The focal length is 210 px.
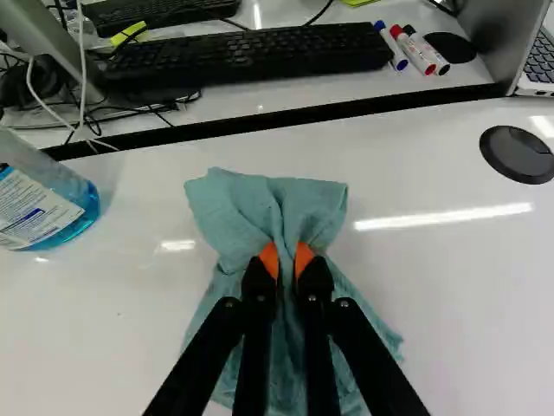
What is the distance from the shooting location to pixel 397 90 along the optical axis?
0.968ft

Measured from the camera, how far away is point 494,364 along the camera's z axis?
162mm

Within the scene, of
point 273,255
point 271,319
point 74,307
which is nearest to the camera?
point 271,319

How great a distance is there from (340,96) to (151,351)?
0.37 m

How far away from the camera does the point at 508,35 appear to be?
24.3 centimetres

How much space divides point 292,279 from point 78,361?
0.22 metres

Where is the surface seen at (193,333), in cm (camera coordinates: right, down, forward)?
(-7.9, 10.1, 17.8)

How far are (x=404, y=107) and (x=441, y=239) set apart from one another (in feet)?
0.67

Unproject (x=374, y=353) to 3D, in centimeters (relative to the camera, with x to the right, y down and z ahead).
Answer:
(4.2, 6.4, 9.6)

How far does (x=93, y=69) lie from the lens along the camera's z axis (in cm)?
29.2

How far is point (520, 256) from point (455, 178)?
98mm

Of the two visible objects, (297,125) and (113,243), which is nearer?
(113,243)

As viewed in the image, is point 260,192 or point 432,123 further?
point 432,123

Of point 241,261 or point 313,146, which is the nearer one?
point 241,261

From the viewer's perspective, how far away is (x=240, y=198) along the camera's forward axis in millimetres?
179

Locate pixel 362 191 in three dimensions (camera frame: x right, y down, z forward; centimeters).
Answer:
(8.9, -2.9, 23.7)

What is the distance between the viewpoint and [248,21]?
40.3 centimetres

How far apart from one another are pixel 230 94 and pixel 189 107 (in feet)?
0.21

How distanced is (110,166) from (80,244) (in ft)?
0.36

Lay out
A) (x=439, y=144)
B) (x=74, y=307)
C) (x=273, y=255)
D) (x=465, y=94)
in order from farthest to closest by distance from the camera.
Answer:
1. (x=465, y=94)
2. (x=439, y=144)
3. (x=74, y=307)
4. (x=273, y=255)

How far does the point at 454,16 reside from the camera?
14.40 inches

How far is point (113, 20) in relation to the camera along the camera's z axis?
419 mm

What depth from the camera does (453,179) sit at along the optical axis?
23.5 centimetres
